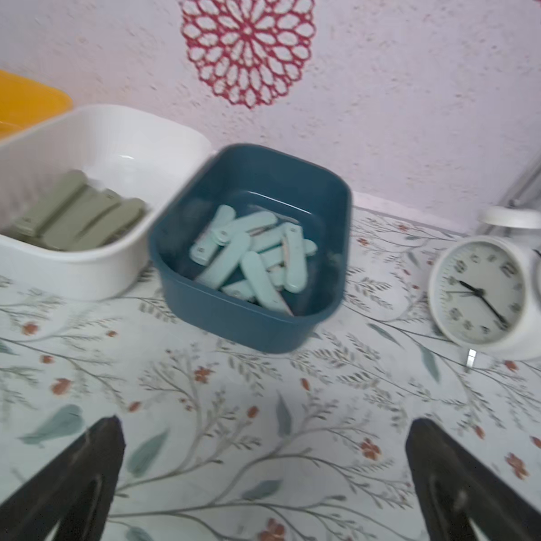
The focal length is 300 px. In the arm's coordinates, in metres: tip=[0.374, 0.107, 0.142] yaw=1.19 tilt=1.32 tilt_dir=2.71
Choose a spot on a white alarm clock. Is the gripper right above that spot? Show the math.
White alarm clock: pixel (514, 295)
Spot straight below the gripper: (226, 529)
Gap right in the picture ≈ 0.226 m
Gap up in the picture ≈ 0.143 m
Picture right, in the arm's axes = (cos(yaw), sin(yaw)) = (cos(1.19), sin(1.19)) = (0.372, 0.928)
Picture up, in the arm's axes = (-sin(yaw), cos(yaw)) = (-0.928, 0.372)
Move = gap right × picture right + gap up × picture up = 0.226 × (0.372, 0.928) + 0.143 × (-0.928, 0.372) = (-0.049, 0.263) m
Target = tip + move = (0.374, 0.107) + (-0.049, 0.263) = (0.325, 0.370) m
Length of the move = √((-0.049)² + 0.263²) = 0.268 m
Lined up (within 0.02 m)? 0.268 ≥ 0.02, so no
